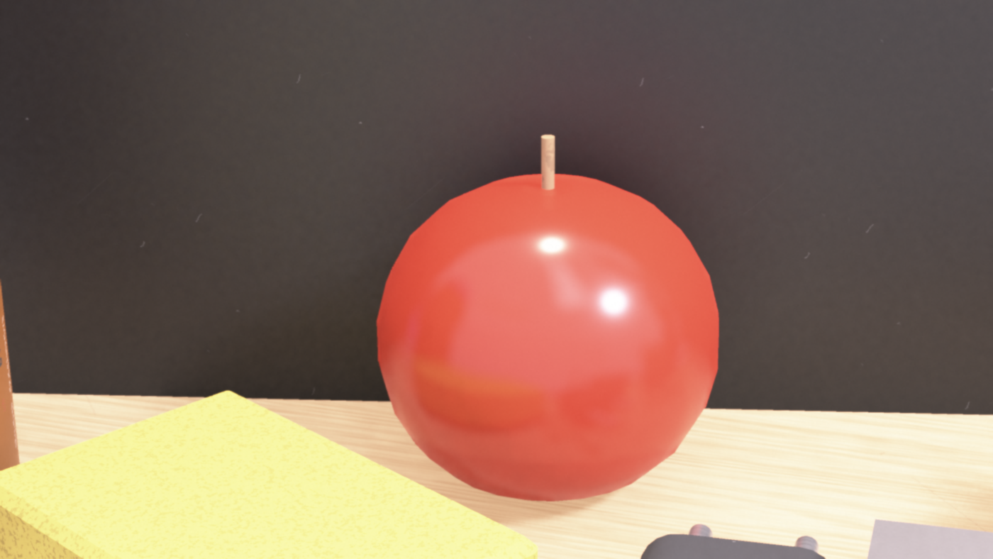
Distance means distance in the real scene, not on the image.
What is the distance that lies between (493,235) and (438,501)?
57 mm

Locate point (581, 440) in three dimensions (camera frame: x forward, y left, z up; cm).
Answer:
(36.6, -1.6, -3.0)

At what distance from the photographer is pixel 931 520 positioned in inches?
15.19

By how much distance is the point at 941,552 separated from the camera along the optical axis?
1.032 ft

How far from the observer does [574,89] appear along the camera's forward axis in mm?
411

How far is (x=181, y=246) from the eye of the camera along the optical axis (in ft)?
1.41

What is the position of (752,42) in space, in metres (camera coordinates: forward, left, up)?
(0.405, -0.052, 0.048)

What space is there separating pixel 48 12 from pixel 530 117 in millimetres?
102

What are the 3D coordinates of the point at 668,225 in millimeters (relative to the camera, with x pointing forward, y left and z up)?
(384, -33, 10)

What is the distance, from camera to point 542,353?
36.0cm

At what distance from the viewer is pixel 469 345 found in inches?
14.30

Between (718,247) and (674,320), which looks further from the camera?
(718,247)

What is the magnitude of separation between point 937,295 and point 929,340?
0.01 meters

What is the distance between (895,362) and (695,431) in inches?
1.80

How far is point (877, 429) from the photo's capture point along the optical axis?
1.392 feet

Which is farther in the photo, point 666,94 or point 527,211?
point 666,94

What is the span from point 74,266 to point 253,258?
0.131 ft

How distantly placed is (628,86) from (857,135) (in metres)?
0.05

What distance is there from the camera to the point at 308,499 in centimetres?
33.8

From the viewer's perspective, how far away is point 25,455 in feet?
1.37
